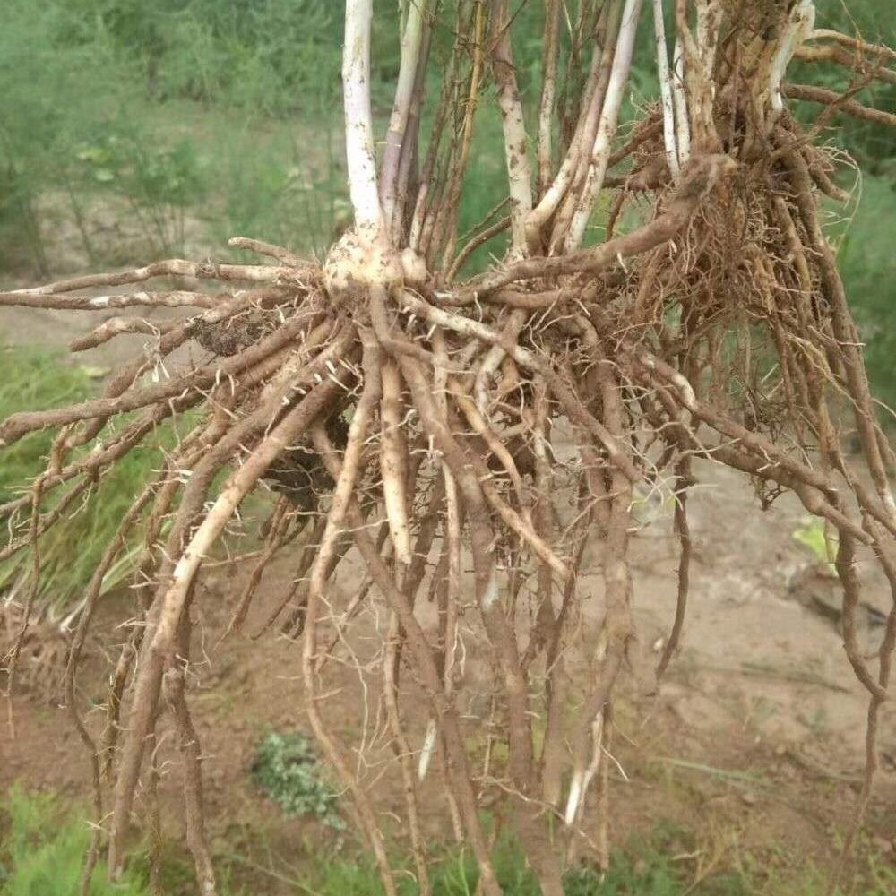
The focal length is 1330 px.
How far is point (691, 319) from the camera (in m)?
0.606
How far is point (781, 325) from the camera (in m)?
0.601
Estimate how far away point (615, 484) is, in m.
0.537
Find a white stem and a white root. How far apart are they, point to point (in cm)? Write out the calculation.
White stem: at (680, 104), depth ≈ 55.4 cm
White root: at (394, 461), depth ≈ 54.6 cm
Difference in the image plane ≈ 19.1 cm
Depth difference = 55.4 - 54.6 = 0.8 cm
Straight-line distance = sqrt(difference in the image plane^2 + depth difference^2) = sqrt(19.1^2 + 0.8^2) = 19.1 cm
